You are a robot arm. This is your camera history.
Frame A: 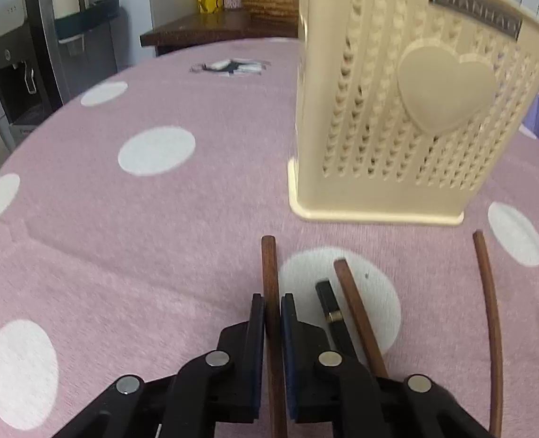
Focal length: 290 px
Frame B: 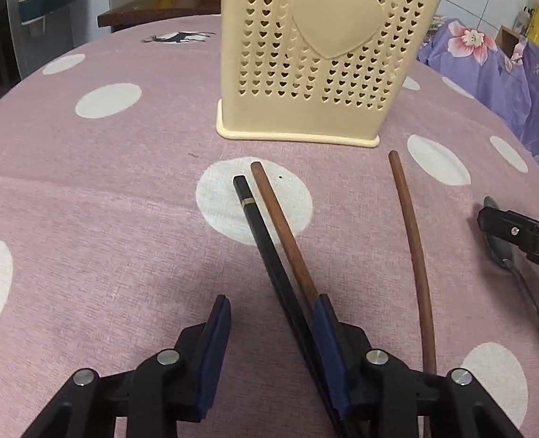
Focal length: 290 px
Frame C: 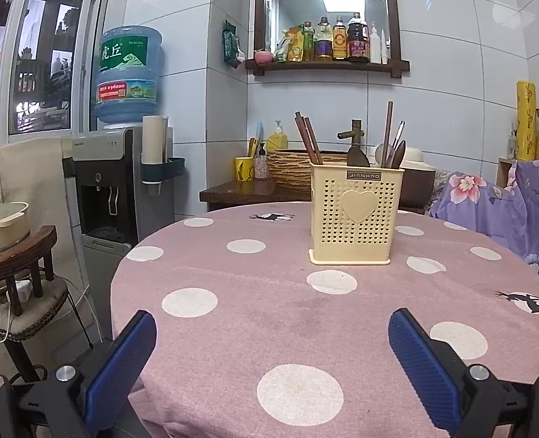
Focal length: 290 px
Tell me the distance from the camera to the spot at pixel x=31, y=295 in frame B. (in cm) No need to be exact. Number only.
11
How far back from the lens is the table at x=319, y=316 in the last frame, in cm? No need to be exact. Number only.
31
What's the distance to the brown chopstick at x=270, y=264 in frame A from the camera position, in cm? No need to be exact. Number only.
15
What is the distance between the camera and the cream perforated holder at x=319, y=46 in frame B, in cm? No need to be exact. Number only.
15
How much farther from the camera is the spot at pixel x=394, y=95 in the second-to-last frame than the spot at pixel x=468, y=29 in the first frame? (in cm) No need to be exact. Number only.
11
